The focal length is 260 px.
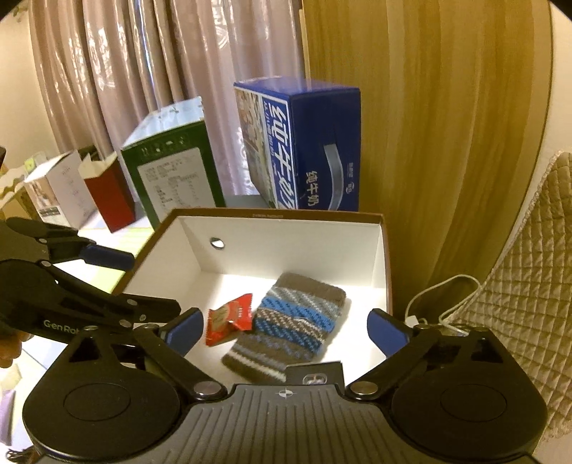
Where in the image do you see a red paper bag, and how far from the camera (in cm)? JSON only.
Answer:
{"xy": [111, 193], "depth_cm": 45.1}

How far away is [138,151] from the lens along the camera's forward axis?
0.991ft

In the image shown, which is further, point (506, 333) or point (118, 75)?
point (118, 75)

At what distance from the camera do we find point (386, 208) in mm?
507

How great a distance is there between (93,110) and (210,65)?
0.772 meters

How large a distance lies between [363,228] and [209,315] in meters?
0.207

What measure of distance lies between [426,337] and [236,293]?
0.957 ft

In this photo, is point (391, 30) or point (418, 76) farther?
point (418, 76)

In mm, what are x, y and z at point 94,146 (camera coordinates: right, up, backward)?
(-1168, 623, -1252)

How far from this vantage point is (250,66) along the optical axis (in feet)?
3.313

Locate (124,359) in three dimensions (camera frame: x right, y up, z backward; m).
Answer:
(-0.052, -0.036, -0.070)

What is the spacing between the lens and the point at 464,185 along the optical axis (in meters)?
0.443

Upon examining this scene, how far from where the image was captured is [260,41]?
0.943 metres

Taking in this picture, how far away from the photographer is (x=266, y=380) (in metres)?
0.238

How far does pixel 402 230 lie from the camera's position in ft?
1.758

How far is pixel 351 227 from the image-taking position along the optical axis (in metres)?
0.267

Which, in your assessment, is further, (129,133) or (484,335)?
(129,133)

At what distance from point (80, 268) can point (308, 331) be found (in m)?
0.465
